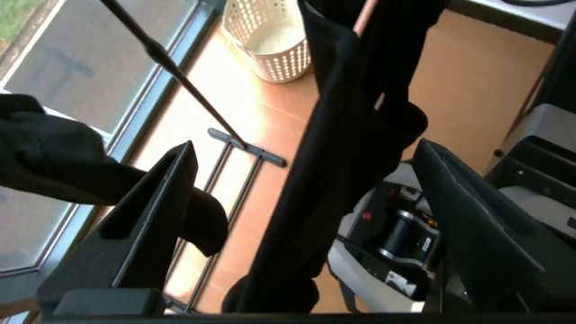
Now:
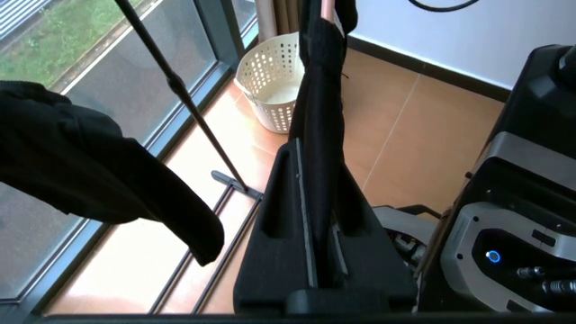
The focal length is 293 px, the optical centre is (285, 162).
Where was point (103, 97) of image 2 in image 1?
[77, 59]
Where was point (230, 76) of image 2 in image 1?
[217, 19]
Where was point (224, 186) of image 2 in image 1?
[223, 144]
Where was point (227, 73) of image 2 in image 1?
[212, 15]
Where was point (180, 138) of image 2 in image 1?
[169, 94]
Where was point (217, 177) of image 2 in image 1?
[214, 135]
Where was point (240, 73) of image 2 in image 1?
[227, 17]
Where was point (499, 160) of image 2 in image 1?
[536, 139]
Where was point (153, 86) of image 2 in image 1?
[131, 40]
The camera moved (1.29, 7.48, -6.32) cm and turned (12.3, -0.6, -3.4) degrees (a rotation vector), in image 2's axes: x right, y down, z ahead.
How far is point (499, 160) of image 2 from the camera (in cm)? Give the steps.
Match in image 1: (536, 139)
Lens distortion: small
Corrected for the turn = (536, 139) rotated by (-12.3, 0.6, 3.4) degrees = (543, 218)
Disparity in y = 218 - 160 = 58 px
Pixels from centre = 218 - 162 = 56 px
Depth = (focal length · move down - pixels from centre · move ahead) / disparity = (293 · 7.48 - 56 · (-6.32)) / 58 = (2191.64 - (-353.92)) / 58 = 2545.56 / 58 = 43.9 cm
